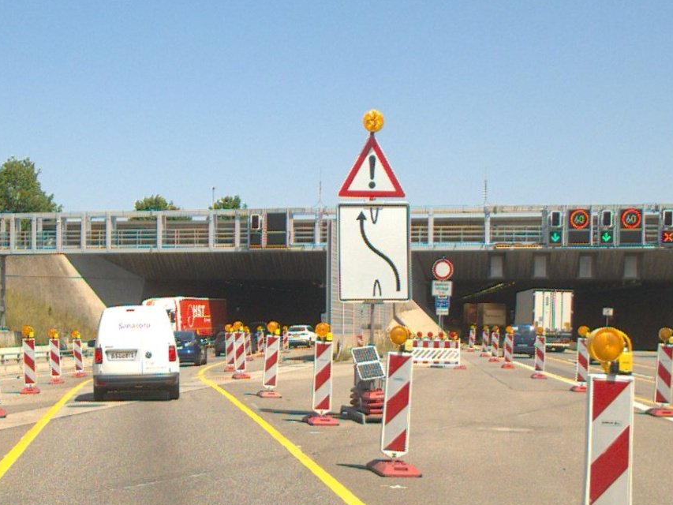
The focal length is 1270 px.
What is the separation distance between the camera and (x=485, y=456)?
16.0 meters

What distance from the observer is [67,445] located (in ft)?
52.1

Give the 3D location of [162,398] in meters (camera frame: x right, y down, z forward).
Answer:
(-3.56, 2.85, 25.89)

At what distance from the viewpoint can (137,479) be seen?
1280cm

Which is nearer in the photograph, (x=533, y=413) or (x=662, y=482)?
(x=662, y=482)

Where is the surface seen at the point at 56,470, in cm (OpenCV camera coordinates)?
(-298, 222, 1329)

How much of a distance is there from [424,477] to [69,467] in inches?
151

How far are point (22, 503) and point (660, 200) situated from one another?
75.1 metres

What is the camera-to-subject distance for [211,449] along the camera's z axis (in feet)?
52.5

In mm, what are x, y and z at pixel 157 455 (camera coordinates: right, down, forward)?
(-2142, 2323, 15111)

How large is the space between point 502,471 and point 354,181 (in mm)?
8329

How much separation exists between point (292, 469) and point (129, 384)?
10790 millimetres

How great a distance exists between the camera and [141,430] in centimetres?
1836

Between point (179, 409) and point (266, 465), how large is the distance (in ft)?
29.8

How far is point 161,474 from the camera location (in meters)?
13.2

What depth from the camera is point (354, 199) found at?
21850 millimetres

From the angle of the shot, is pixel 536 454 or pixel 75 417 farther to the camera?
pixel 75 417

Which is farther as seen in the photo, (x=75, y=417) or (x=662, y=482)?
(x=75, y=417)

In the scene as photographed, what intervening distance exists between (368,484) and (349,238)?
8.89 meters

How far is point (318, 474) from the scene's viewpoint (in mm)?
13503

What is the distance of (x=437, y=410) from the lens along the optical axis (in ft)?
78.5

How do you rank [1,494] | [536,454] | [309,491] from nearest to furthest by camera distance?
[1,494] < [309,491] < [536,454]

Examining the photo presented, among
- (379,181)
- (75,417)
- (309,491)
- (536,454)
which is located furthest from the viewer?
(379,181)
